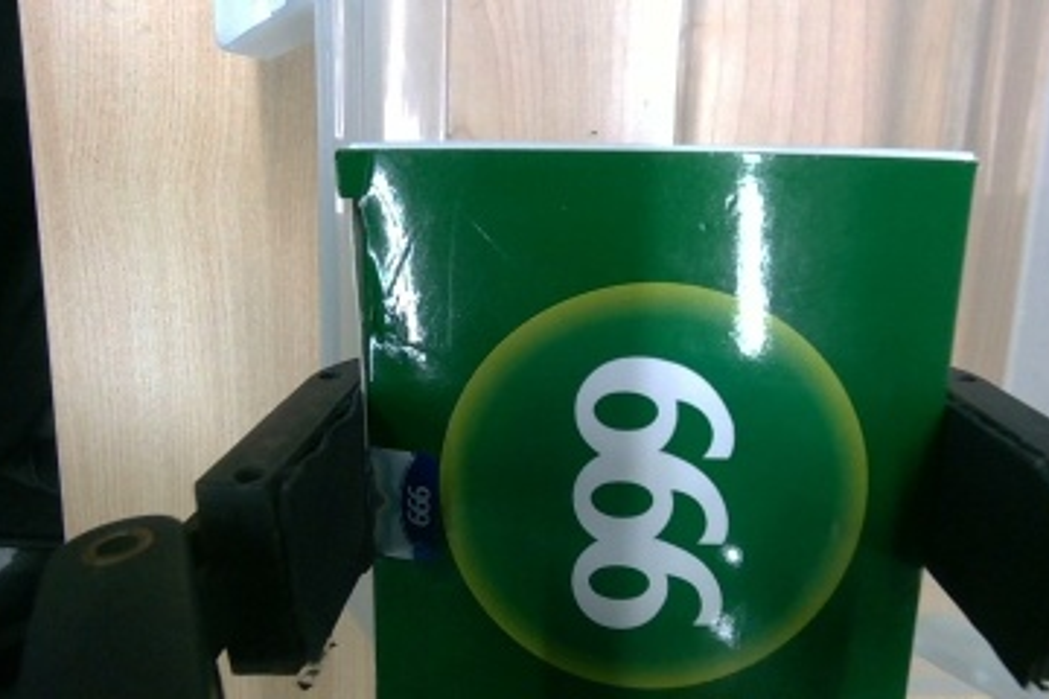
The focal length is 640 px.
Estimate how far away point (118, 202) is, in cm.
19.6
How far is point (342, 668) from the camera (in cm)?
22.1
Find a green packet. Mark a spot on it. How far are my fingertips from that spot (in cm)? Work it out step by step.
Where the fingertips would meet: at (629, 386), depth: about 11.2 cm
Green packet: at (659, 316), depth: about 7.5 cm
Forward = object depth - fingertip depth = 7.5 - 11.2 = -3.7 cm
Right of the fingertips: about 0.1 cm
Down from the fingertips: about -1.0 cm
Straight-line distance = sqrt(forward^2 + right^2 + down^2) = sqrt((-3.7)^2 + 0.1^2 + (-1.0)^2) = 3.8 cm
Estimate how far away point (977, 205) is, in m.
0.215
